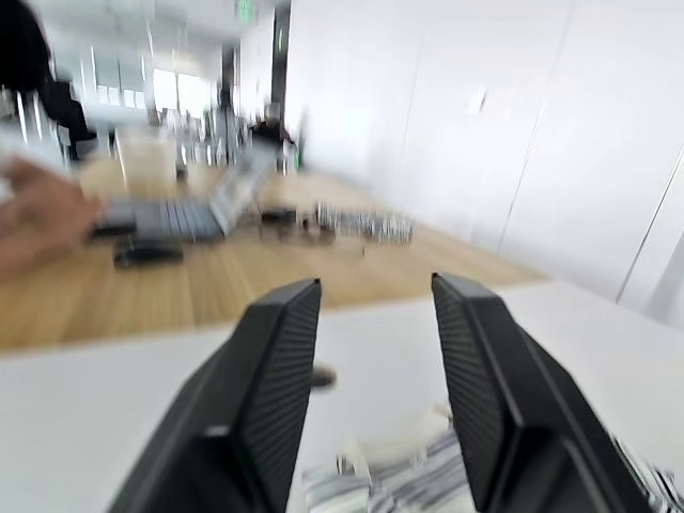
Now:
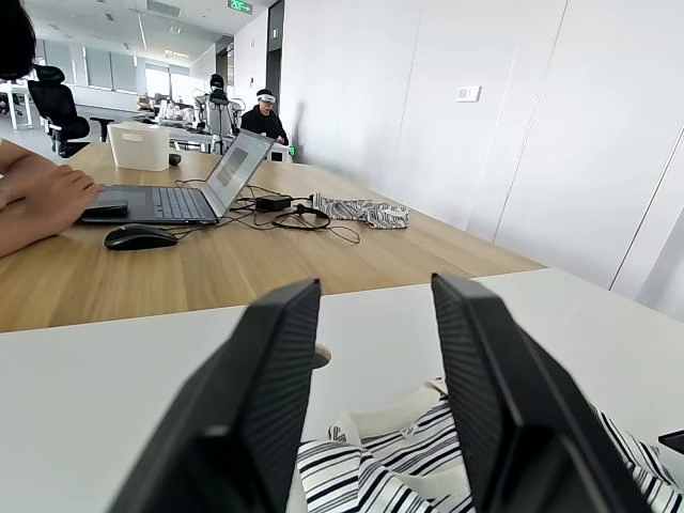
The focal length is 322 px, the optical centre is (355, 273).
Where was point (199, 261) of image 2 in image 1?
[206, 278]
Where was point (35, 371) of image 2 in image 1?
[45, 397]
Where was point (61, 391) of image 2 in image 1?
[70, 418]
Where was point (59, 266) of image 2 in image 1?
[68, 285]
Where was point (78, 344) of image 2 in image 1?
[87, 368]
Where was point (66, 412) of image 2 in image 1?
[75, 440]
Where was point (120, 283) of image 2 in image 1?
[128, 302]
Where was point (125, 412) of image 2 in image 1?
[133, 440]
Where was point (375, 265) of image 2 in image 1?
[381, 280]
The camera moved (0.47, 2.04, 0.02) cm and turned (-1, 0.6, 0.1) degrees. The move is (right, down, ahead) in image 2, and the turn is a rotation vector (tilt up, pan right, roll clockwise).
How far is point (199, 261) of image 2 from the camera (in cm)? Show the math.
In image 1: (206, 278)
Lens distortion: small
Corrected for the turn = (206, 278) rotated by (1, -0.6, -0.1) degrees = (202, 273)
Shift in y = 273 − 261 = 12 px
Pixels from centre = 273 − 273 = 0 px
Depth = (focal length × move down − pixels from centre × move ahead) / shift = (322 × 2.04 − 0 × 0.02) / 12 = (656.88 − 0) / 12 = 656.88 / 12 = 54.7 cm
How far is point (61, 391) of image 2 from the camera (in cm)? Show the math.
In image 1: (70, 418)
Lens distortion: small
Corrected for the turn = (70, 418) rotated by (1, -0.6, -0.1) degrees = (66, 413)
Shift in y = 413 − 391 = 22 px
Pixels from centre = 413 − 273 = 140 px
Depth = (focal length × move down − pixels from centre × move ahead) / shift = (322 × 2.04 − 140 × 0.02) / 22 = (656.88 − 2.8) / 22 = 654.08 / 22 = 29.7 cm
